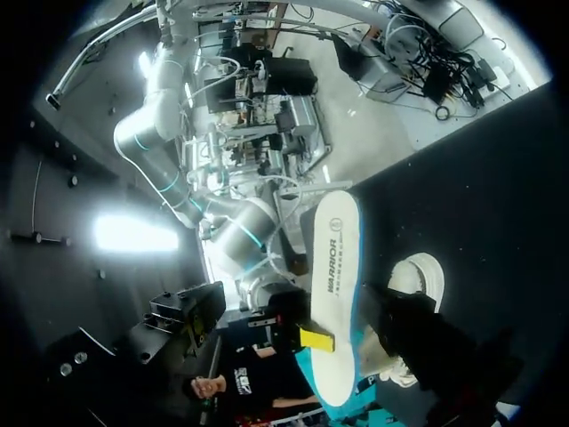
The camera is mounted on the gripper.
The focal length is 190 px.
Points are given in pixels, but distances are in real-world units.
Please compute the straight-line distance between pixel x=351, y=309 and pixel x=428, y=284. around 14cm
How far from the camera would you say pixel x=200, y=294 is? around 7cm
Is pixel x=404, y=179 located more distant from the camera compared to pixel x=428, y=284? yes
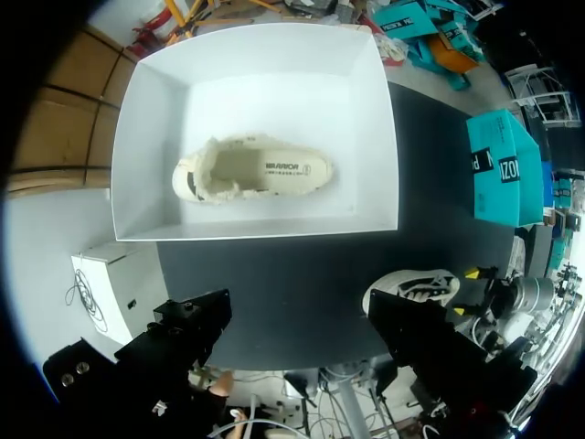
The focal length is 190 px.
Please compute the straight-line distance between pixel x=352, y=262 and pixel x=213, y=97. around 42cm
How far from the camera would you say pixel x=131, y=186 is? around 22cm
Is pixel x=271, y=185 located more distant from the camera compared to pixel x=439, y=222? no
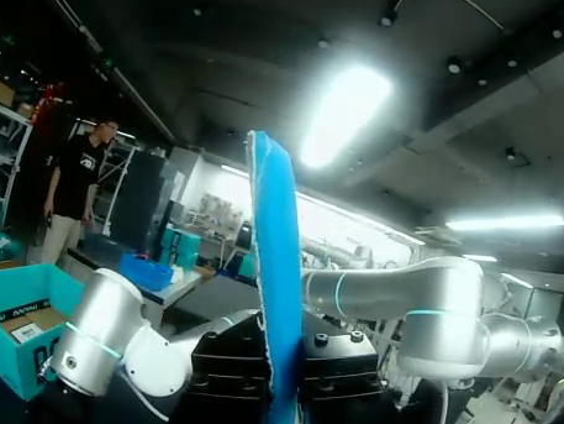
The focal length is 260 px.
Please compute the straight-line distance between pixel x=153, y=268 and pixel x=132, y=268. around 12cm
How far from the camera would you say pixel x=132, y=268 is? around 113cm
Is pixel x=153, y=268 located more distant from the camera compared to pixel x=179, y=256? no
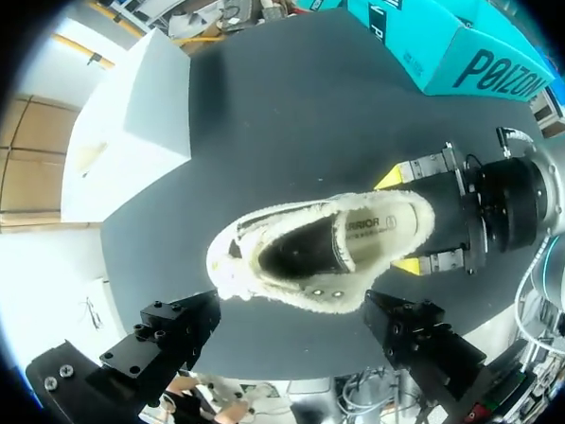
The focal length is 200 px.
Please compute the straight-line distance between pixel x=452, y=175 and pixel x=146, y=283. around 59cm
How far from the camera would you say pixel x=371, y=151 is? around 26cm
